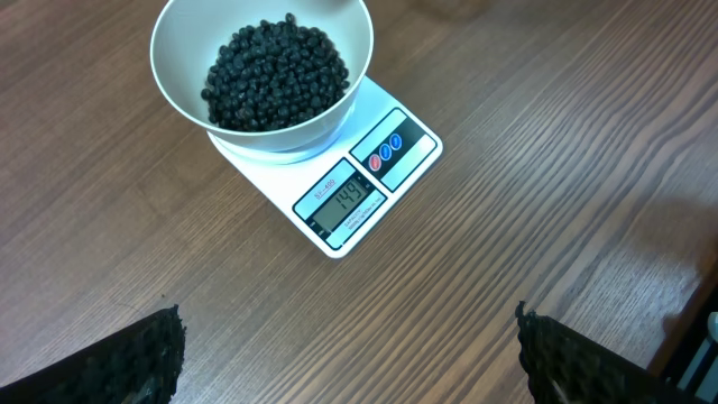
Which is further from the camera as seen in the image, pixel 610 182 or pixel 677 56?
pixel 677 56

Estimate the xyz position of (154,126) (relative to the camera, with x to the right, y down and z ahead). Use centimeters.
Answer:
(-20.7, -7.7, 36.4)

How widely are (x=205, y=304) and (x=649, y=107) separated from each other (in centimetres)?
48.2

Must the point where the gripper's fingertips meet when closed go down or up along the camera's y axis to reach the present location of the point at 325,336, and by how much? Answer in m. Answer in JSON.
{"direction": "down", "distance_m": 0.079}

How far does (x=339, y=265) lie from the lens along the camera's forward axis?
32.5cm

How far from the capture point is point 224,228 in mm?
334

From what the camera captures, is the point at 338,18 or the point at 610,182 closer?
the point at 338,18

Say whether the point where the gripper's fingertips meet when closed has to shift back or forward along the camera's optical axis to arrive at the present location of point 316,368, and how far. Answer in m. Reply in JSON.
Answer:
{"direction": "forward", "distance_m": 0.204}

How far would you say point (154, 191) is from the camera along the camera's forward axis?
34.3 centimetres

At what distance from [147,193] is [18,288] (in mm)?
131

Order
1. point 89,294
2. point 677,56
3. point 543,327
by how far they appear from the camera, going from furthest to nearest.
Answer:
1. point 677,56
2. point 89,294
3. point 543,327

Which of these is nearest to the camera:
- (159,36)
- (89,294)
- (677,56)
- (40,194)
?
(159,36)

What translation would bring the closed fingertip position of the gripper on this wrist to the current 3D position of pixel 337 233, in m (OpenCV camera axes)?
(-0.019, -0.007, 0.220)

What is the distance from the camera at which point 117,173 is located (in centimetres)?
34.8

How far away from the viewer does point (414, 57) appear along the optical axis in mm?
393

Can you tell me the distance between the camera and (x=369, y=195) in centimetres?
32.6

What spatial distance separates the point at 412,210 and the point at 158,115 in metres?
0.273

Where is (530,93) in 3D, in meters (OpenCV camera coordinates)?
(0.179, -0.115, 0.382)

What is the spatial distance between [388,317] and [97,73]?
39.0 centimetres

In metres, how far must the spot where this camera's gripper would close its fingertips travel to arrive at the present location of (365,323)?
0.226

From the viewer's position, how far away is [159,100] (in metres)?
0.373

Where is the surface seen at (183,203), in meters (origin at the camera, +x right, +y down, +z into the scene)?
(-0.166, 0.001, 0.340)

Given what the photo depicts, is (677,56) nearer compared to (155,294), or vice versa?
(155,294)

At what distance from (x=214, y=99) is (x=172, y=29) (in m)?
0.060

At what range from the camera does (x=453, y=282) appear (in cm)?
32.3

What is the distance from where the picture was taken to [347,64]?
33.0 centimetres

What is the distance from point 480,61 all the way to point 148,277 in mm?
393
